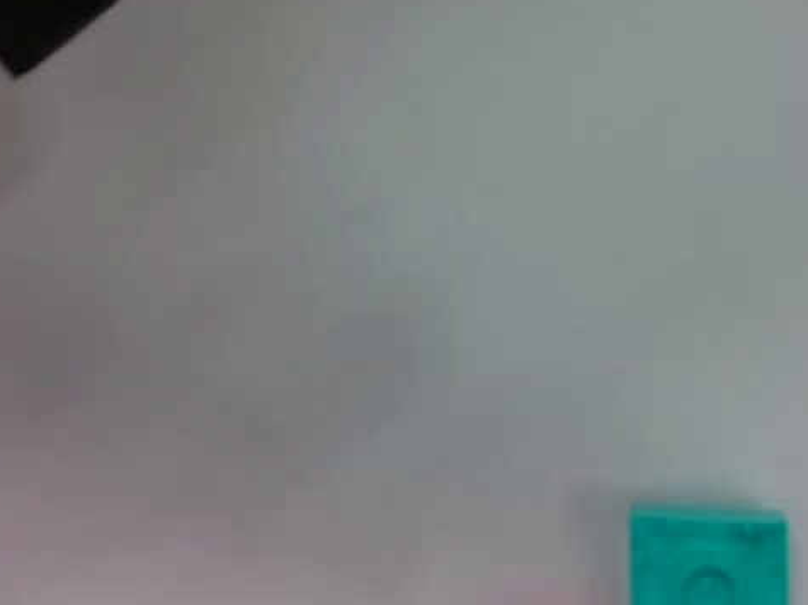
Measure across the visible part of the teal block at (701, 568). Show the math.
Actual size ≈ 3.1 cm
Edge pixels: (631, 568), (788, 568)
Apparent size = 788 - 631 = 157 px
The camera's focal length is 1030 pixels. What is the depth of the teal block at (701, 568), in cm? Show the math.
Depth = focal length * actual size / apparent size = 1030 * 3.1 / 157 = 20.3 cm
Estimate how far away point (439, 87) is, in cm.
23.2
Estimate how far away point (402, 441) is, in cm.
23.1
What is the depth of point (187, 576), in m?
0.239
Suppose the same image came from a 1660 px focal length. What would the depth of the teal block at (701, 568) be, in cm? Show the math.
Depth = focal length * actual size / apparent size = 1660 * 3.1 / 157 = 32.8 cm
